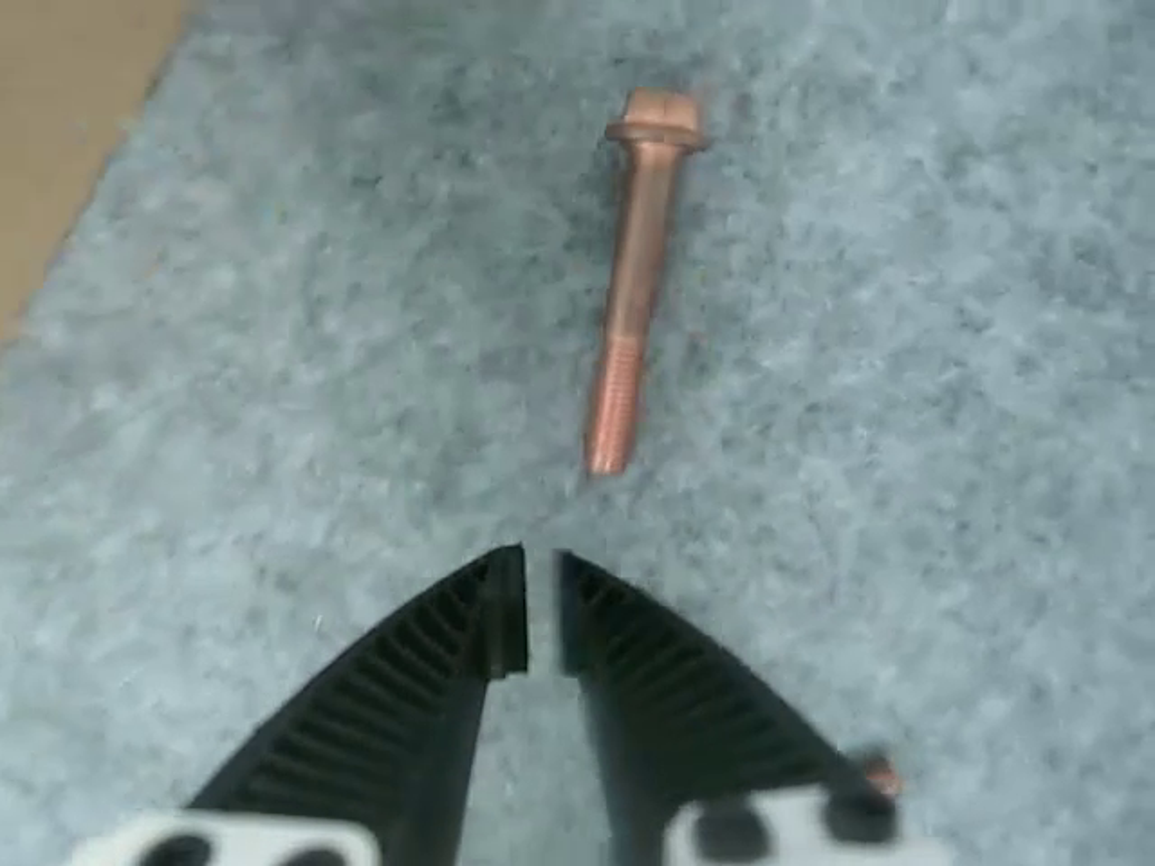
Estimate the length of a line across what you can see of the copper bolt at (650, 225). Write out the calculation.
Actual span ≈ 6.7 cm
Opposite edges: (636, 430), (660, 88)
Span in pixels = √((660 - 636)² + (430 - 88)²) = 343 px
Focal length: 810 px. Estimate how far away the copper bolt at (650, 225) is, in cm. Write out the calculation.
Depth = focal length · actual span / span in pixels = 810 · 6.7 / 343 = 15.8 cm
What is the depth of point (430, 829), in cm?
8.1
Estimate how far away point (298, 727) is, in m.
0.09
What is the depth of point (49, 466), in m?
0.18
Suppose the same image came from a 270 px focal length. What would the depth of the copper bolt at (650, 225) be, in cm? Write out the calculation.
Depth = focal length · actual span / span in pixels = 270 · 6.7 / 343 = 5.3 cm
